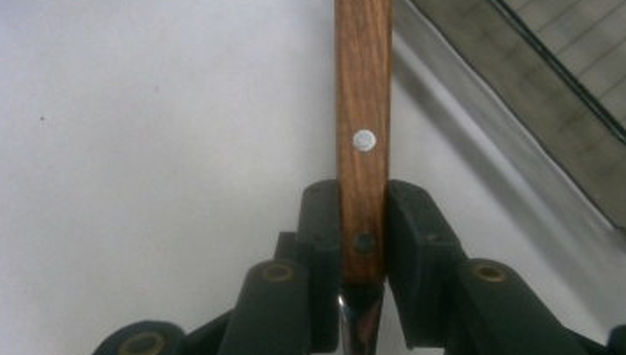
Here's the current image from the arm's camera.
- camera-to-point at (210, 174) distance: 12.9 cm
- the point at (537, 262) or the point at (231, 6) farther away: the point at (231, 6)
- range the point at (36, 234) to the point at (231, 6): 10.2 cm
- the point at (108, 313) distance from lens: 12.2 cm
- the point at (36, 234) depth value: 12.7 cm
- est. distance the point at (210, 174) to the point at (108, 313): 5.4 cm
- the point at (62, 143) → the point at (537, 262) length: 16.3 cm
